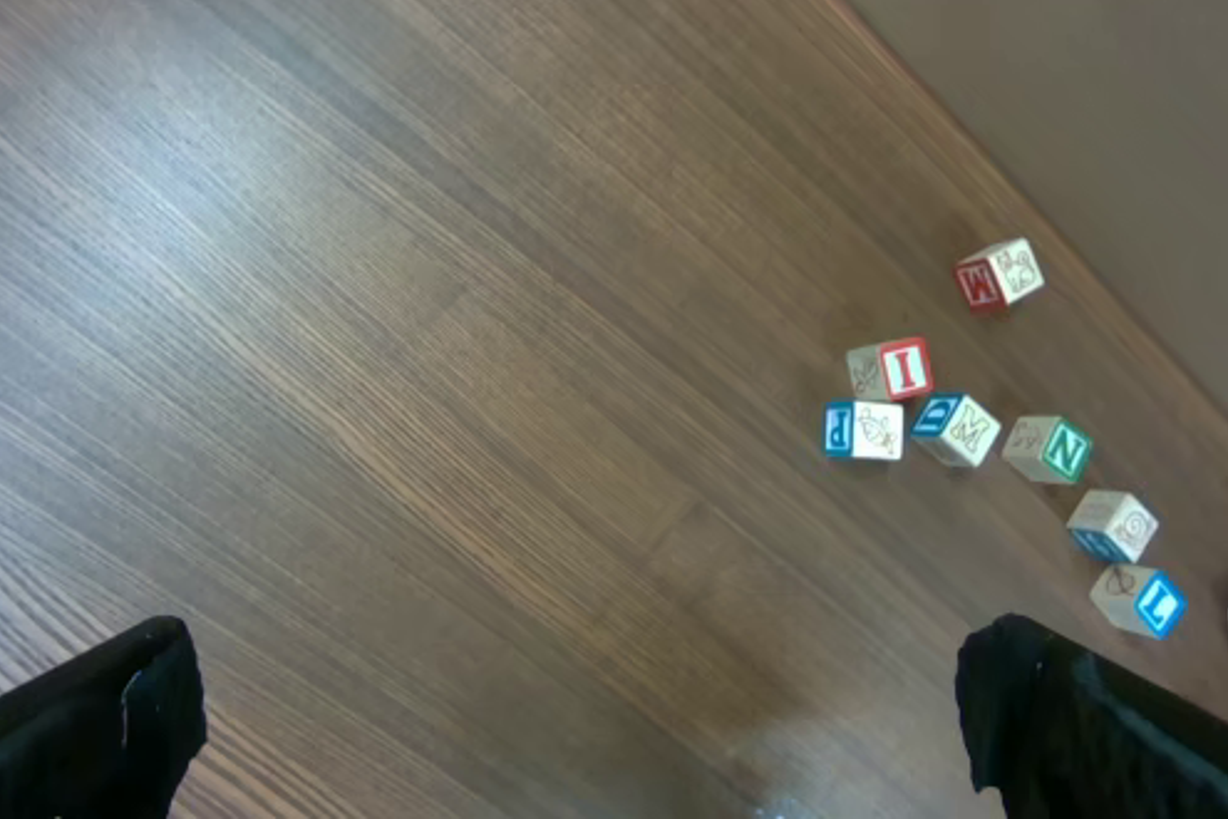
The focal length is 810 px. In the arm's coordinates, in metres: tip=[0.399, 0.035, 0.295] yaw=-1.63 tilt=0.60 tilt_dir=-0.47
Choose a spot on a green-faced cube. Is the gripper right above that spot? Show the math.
Green-faced cube: pixel (1048, 447)
Spot straight below the gripper: (422, 494)
Offset right in the picture ≈ 0.350 m
Offset up in the picture ≈ 0.028 m
Picture right, in the arm's axes = (cos(yaw), sin(yaw)) = (cos(-1.63), sin(-1.63)) = (-0.059, -0.998)
Picture up, in the arm's axes = (-sin(yaw), cos(yaw)) = (0.998, -0.059)
Move = offset right × picture right + offset up × picture up = 0.350 × (-0.059, -0.998) + 0.028 × (0.998, -0.059) = (0.007, -0.351) m
Goal = tip + move = (0.399, 0.035) + (0.007, -0.351) = (0.406, -0.316) m
Length of the move = √(0.007² + (-0.351)²) = 0.351 m
Lined up (within 0.02 m)? 0.351 ≥ 0.02, so no
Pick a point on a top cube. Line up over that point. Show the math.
Top cube: pixel (998, 274)
Spot straight below the gripper: (422, 494)
Offset right in the picture ≈ 0.317 m
Offset up in the picture ≈ 0.126 m
Picture right, in the arm's axes = (cos(yaw), sin(yaw)) = (cos(-1.63), sin(-1.63)) = (-0.059, -0.998)
Picture up, in the arm's axes = (-sin(yaw), cos(yaw)) = (0.998, -0.059)
Move = offset right × picture right + offset up × picture up = 0.317 × (-0.059, -0.998) + 0.126 × (0.998, -0.059) = (0.107, -0.324) m
Goal = tip + move = (0.399, 0.035) + (0.107, -0.324) = (0.506, -0.289) m
Length of the move = √(0.107² + (-0.324)²) = 0.341 m
Lined up to begin with (within 0.02 m)? 0.341 ≥ 0.02, so no
